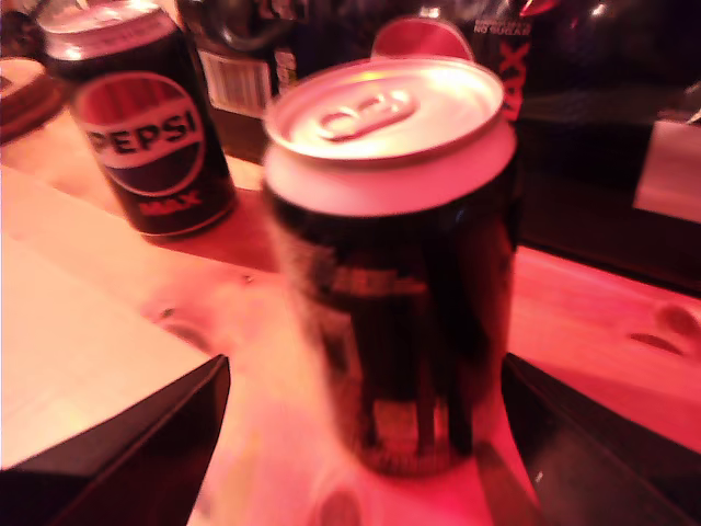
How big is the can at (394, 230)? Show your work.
True size ≈ 12.3 cm
Endpoints: (382, 58), (412, 474)
Size in the image = sqrt((412 - 382)^2 + (474 - 58)^2) = 417 px
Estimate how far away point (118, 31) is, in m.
0.221
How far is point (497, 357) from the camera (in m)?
0.141
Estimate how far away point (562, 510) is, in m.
0.102
